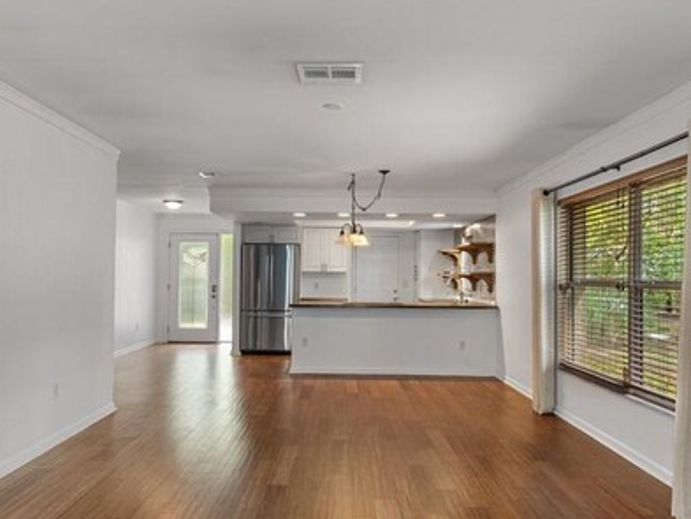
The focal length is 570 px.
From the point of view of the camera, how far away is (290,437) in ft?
14.7

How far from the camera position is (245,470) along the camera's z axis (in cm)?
368

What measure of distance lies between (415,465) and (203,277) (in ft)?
25.3

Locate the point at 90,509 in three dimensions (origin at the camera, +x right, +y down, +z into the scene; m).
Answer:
(-1.37, 1.34, 3.05)

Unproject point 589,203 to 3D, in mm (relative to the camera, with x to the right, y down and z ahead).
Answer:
(2082, -477, 4932)

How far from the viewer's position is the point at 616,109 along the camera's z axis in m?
3.94

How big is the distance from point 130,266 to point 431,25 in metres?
8.05

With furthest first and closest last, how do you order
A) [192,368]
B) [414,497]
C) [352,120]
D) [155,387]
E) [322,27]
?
[192,368], [155,387], [352,120], [414,497], [322,27]

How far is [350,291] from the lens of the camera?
10.3 meters

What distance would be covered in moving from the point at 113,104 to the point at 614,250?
12.5 feet

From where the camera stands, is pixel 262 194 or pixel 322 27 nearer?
pixel 322 27

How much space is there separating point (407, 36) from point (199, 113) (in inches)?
72.5

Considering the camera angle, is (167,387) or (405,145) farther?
(167,387)

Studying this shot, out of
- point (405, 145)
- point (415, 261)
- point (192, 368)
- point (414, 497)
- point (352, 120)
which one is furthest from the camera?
point (415, 261)

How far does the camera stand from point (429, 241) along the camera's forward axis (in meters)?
10.2

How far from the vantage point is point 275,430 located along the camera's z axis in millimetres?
4689

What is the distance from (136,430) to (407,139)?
326cm

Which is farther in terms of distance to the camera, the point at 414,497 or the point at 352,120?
the point at 352,120

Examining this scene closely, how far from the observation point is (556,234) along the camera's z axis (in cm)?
545

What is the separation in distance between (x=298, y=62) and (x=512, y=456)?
3.01 meters

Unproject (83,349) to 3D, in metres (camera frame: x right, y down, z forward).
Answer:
(-2.14, 0.74, 4.67)

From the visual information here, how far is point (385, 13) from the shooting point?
255 cm

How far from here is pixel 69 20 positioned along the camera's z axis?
2.62m
